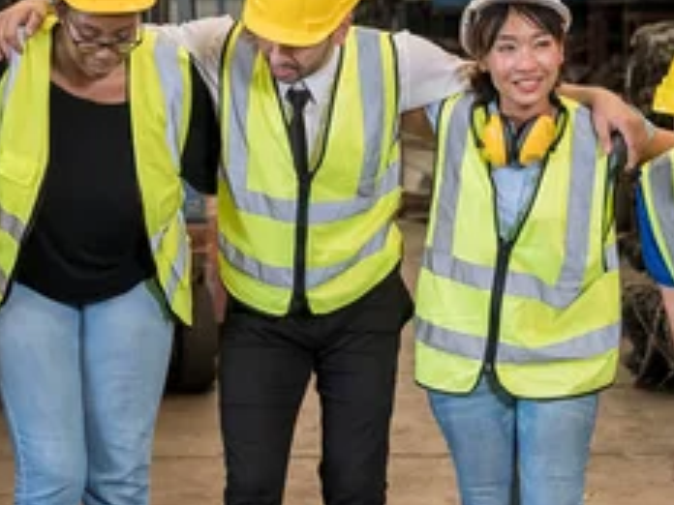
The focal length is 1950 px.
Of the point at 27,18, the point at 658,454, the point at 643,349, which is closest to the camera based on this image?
the point at 27,18

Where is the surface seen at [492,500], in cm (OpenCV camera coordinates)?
(34, 54, 432)

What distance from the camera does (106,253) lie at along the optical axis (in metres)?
4.21

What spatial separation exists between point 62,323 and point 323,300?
573mm

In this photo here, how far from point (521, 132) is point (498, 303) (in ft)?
1.23

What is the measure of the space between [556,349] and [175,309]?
832 millimetres

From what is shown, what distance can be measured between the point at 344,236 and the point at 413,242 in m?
11.8

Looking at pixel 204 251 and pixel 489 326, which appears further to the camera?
pixel 204 251

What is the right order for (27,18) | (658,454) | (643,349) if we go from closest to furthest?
1. (27,18)
2. (658,454)
3. (643,349)

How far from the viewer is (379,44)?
437cm

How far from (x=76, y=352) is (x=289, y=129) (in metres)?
0.68

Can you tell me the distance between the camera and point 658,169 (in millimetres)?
4338

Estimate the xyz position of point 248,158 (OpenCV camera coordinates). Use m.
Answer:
(-0.19, -0.21, 4.26)

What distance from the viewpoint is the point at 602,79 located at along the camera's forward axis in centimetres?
1643

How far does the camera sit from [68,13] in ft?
13.5

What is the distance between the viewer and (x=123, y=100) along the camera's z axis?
4228mm

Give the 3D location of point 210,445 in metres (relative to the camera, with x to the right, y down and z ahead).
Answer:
(-0.52, 0.80, 8.06)

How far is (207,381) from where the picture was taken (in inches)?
359

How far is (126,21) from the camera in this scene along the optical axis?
4120mm

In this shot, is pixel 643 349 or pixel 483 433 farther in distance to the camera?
pixel 643 349

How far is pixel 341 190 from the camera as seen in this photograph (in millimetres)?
4271

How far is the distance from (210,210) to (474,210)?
4.46 metres

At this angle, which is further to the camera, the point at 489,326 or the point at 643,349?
the point at 643,349
